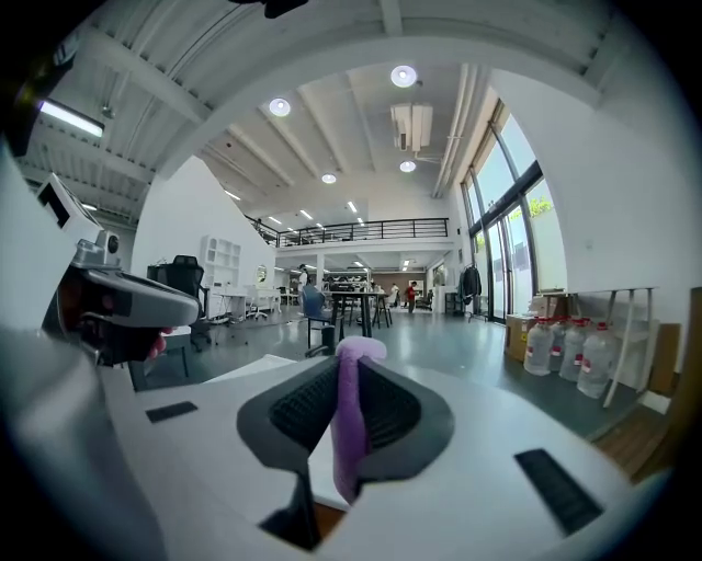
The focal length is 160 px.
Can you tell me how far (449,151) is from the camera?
3495 millimetres

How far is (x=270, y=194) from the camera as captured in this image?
25.268ft

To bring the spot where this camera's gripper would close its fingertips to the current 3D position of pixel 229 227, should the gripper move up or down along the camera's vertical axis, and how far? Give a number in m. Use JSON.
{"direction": "up", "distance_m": 1.372}

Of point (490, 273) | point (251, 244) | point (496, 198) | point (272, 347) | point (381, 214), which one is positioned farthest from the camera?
point (381, 214)

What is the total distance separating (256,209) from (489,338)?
420.05 inches

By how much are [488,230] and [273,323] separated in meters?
5.55

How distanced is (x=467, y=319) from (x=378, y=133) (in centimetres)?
623.9

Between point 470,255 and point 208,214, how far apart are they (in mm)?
6971

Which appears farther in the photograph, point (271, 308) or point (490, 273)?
point (271, 308)

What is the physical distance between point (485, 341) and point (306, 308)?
2678 millimetres

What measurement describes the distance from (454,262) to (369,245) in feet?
10.39

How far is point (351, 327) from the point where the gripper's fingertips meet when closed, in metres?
3.35

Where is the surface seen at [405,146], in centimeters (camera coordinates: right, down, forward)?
(142.1, -354.3, 361.8)

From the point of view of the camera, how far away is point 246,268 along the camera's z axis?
4107 millimetres

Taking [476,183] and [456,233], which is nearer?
[476,183]

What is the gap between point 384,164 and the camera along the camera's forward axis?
5.71m

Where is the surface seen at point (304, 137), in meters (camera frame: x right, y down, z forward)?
(-1.697, -5.047, 4.733)

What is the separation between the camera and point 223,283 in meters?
3.37

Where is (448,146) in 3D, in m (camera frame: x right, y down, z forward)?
(2.584, -3.573, 3.378)

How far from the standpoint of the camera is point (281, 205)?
7.75 m

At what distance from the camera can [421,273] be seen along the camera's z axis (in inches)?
275.37

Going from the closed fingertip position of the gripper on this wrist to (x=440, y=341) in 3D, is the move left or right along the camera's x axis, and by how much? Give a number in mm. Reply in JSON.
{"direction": "right", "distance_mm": 1361}

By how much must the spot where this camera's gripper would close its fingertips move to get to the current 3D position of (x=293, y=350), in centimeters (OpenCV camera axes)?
(-71.7, 83.1, 178.8)

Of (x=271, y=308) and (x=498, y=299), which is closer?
(x=498, y=299)

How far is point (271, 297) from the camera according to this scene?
4714 mm

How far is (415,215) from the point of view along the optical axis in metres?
5.97

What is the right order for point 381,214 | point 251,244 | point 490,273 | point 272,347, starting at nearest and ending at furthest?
1. point 272,347
2. point 490,273
3. point 251,244
4. point 381,214
